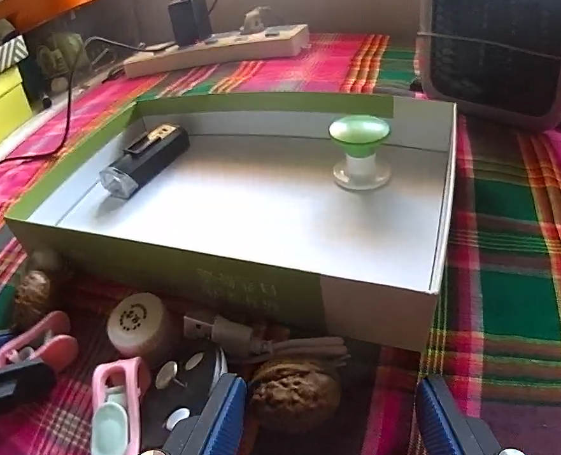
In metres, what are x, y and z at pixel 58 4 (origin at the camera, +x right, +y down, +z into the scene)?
(-0.358, -0.364, 0.473)

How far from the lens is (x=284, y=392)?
0.108 m

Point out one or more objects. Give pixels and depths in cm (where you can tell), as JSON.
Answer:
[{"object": "coiled beige USB cable", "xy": [260, 344]}, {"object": "dark grille", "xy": [502, 42], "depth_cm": 21.3}, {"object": "cream power strip", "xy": [215, 48], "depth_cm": 45.3}]

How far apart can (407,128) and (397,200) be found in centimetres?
5.7

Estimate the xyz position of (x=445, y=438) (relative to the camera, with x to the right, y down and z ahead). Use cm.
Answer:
(3.9, 5.0, 7.7)

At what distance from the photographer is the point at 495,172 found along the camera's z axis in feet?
0.696

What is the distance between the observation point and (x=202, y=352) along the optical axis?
0.134m

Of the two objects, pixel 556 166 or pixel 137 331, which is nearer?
pixel 137 331

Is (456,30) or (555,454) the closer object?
(555,454)

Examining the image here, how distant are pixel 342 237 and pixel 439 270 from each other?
0.072 metres

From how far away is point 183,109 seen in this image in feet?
0.928

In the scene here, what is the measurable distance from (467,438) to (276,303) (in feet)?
0.279

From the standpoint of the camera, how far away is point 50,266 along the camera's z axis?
17.8 centimetres

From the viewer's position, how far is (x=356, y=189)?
0.690ft

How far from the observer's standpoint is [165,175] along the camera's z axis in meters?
0.257

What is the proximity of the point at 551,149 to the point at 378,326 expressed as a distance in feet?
0.685

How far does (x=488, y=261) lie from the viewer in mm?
161

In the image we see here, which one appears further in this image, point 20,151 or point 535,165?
point 20,151
